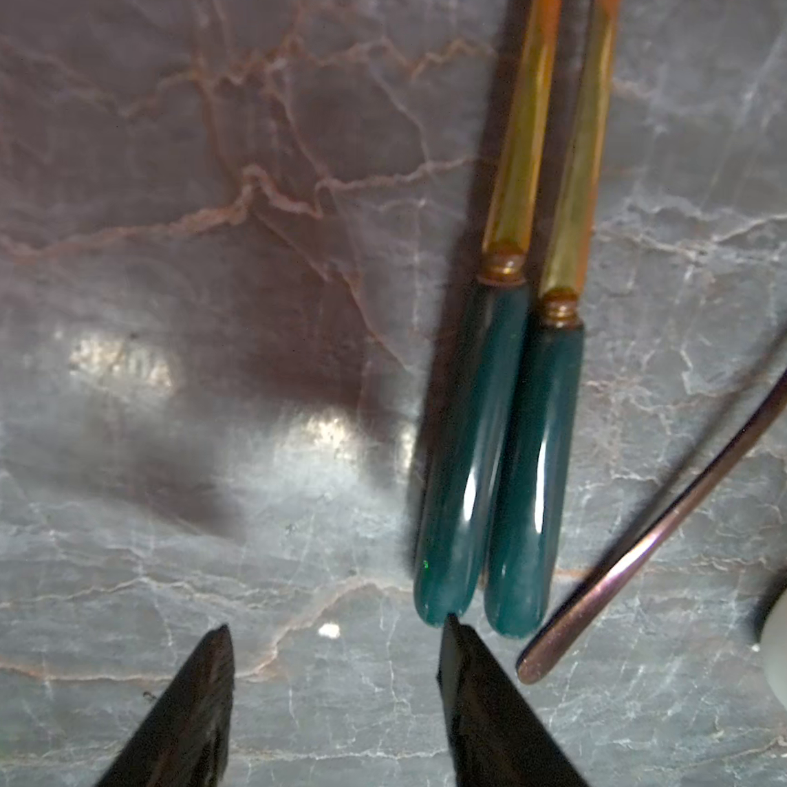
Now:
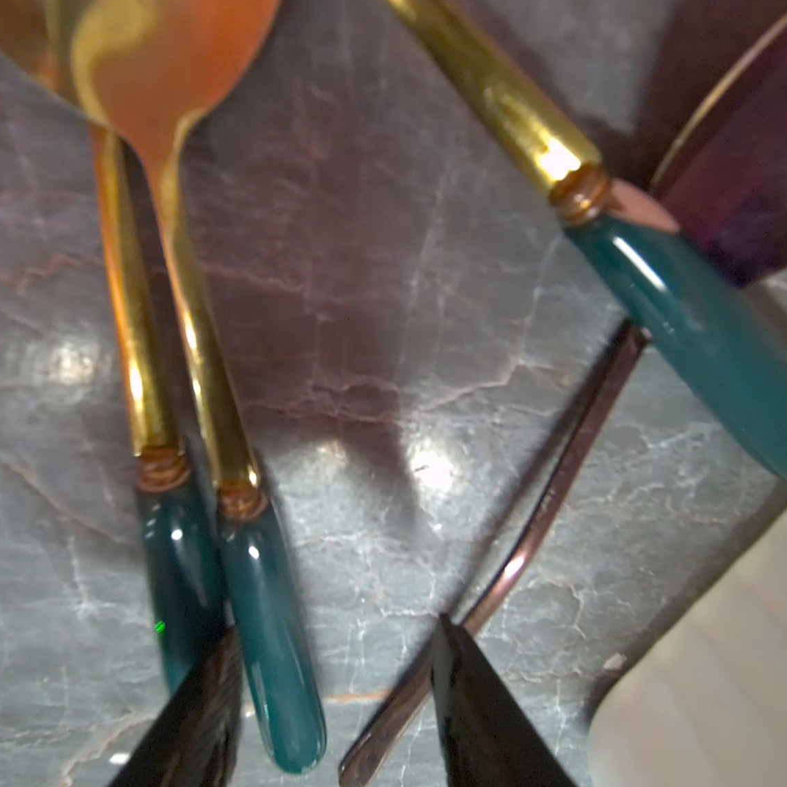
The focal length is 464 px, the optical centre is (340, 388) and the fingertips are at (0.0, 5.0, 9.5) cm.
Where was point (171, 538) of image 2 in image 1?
[495, 343]
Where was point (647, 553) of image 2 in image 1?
out of view
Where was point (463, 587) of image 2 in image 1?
[691, 451]
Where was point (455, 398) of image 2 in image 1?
[747, 230]
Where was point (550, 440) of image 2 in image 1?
out of view
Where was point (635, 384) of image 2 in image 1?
out of view
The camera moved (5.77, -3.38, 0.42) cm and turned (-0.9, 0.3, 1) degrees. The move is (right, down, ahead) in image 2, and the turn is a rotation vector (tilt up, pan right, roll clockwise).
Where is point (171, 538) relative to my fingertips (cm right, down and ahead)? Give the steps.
Same point in image 1: (495, 343)
Lens distortion: small
With the camera's turn undone = (495, 343) rotated by (0.9, -0.3, -1) degrees = (492, 333)
Disparity in x = 492 − 171 = 321 px
Pixels from centre = 492 − 340 = 152 px
Depth = (focal length × move right − pixels from centre × move ahead) ÷ disparity = (464 × 5.77 − 152 × 0.42) ÷ 321 = (2677.28 − 63.84) ÷ 321 = 2613.44 ÷ 321 = 8.1 cm
Right of the camera = (x − centre x) × depth ÷ focal length = (171 − 340) × 8.1 ÷ 464 = -3.0 cm
Down from the camera = (y − centre y) × depth ÷ focal length = (538 − 388) × 8.1 ÷ 464 = 2.6 cm
Offset = (right, down, depth) − fingertips = (-3.0, 2.6, 8.1) − (0.0, 5.0, 9.5) = (-3.0, -2.4, -1.4) cm
Would closing now pinch that exact spot? no
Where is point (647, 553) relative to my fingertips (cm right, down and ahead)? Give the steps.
Same point in image 1: out of view, so can't triangulate
Estimated depth ≈ 11.5 cm
Right of the camera ≈ 7.6 cm
Down from the camera ≈ 3.8 cm
Offset = (right, down, depth) − fingertips = (7.6, 3.8, 11.5) − (0.0, 5.0, 9.5) = (7.6, -1.2, 2.0) cm
Would closing now pinch that exact spot? no
